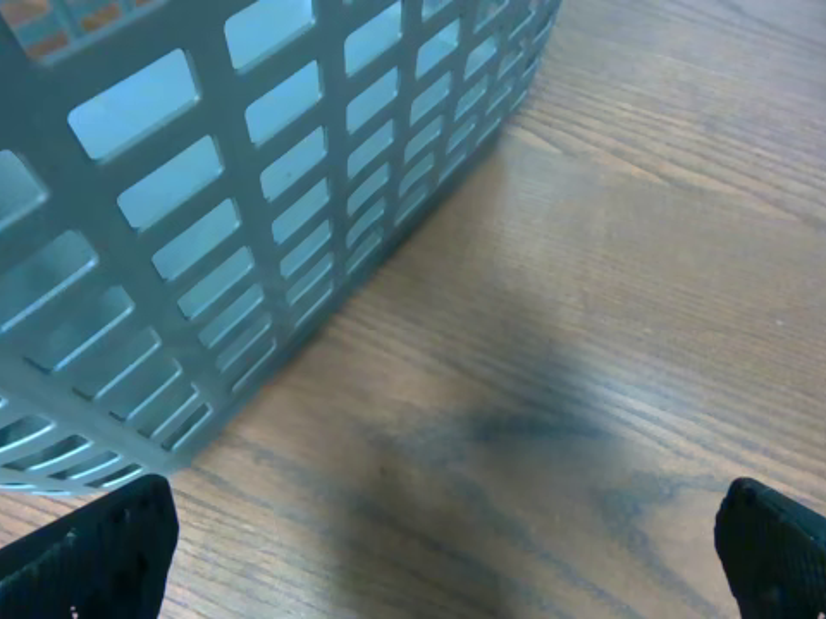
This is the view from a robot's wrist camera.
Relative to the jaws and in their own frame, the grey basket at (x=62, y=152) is seven centimetres left, five centimetres up and three centimetres forward.
